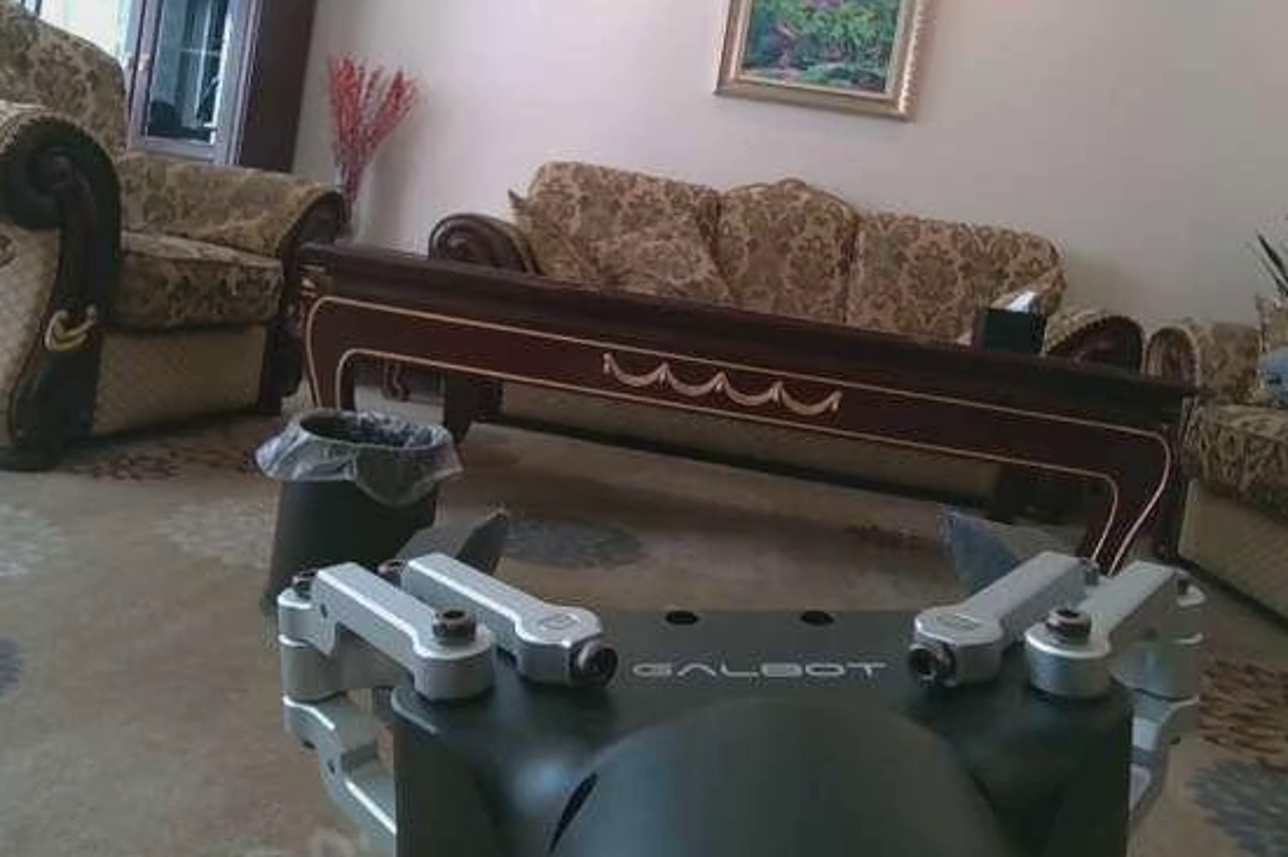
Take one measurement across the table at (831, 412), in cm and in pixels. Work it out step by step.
Physical size ≈ 169.5 cm
Opposite edges: (304, 305), (1176, 482)
Apparent size = √((1176 - 304)² + (482 - 305)²) = 890 px
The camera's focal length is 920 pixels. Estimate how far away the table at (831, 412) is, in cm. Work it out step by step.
Depth = focal length · physical size / apparent size = 920 · 169.5 / 890 = 175.2 cm
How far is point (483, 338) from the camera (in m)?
1.799
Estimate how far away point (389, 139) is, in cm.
398.1
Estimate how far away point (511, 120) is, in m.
3.925
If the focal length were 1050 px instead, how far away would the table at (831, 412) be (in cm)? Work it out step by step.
Depth = focal length · physical size / apparent size = 1050 · 169.5 / 890 = 200.0 cm
